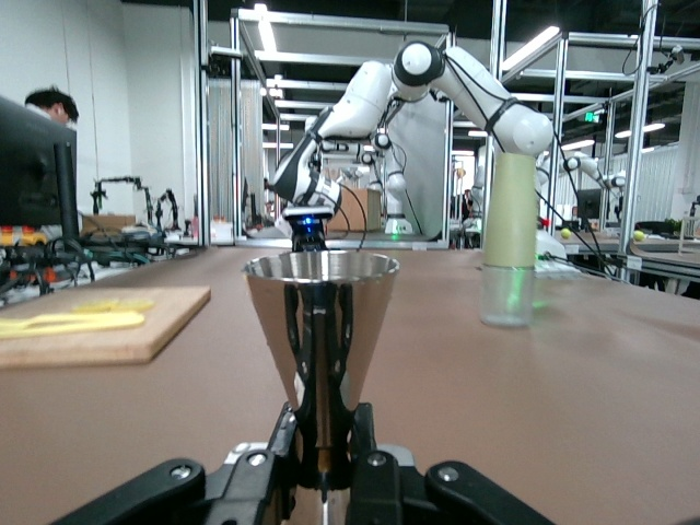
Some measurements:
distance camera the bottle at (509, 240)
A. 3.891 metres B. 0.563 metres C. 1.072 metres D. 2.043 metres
B
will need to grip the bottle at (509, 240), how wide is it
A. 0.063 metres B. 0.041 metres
A
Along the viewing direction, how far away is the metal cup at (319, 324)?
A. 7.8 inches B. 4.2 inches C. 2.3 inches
B
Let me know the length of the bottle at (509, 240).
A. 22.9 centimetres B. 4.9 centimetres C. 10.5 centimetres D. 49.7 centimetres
A
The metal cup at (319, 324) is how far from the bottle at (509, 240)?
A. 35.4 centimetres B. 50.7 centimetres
B
